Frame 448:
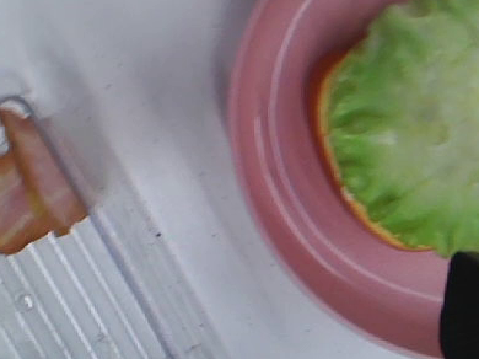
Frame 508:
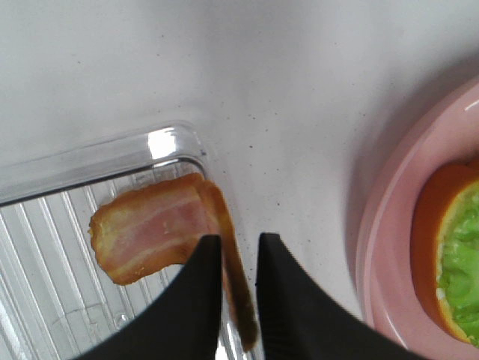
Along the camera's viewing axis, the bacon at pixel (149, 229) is 0.18 metres out.
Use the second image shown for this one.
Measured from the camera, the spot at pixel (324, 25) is 0.18 metres away.
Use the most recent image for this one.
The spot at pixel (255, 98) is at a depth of 0.18 metres.
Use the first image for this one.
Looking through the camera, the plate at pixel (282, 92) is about 0.27 metres away.
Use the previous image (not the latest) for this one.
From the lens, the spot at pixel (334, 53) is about 0.27 metres away.
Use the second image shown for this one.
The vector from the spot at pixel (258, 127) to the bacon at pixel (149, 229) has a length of 0.07 metres.
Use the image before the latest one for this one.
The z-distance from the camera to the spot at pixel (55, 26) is 0.27 metres.
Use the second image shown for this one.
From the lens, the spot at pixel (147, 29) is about 0.17 metres away.
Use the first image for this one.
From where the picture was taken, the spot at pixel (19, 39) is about 0.27 metres away.
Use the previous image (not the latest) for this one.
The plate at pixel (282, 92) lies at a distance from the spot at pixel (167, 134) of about 0.06 metres.
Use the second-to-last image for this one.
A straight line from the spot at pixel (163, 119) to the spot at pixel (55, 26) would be 0.07 metres long.
